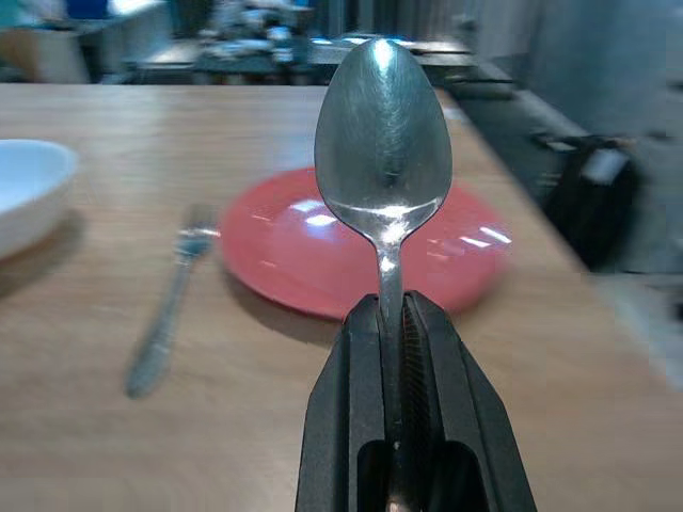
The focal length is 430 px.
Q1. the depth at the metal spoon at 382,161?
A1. 12.9 centimetres

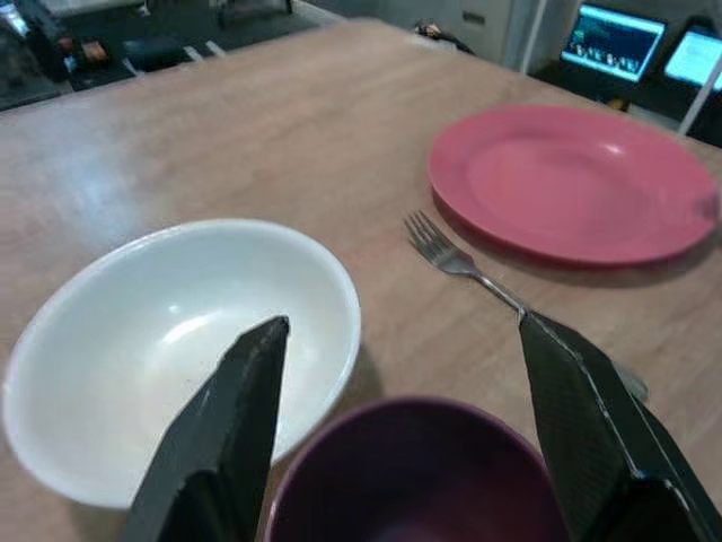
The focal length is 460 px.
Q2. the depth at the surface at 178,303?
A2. 26.2 centimetres

